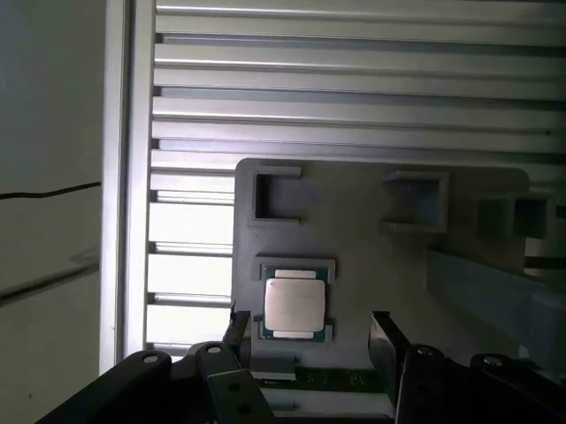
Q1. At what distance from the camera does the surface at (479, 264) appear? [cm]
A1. 18.6 centimeters

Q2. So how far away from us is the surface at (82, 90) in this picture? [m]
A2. 1.073 meters

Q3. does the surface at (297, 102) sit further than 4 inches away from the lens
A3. yes

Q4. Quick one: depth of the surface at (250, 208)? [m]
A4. 0.223 meters

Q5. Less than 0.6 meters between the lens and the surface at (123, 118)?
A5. yes

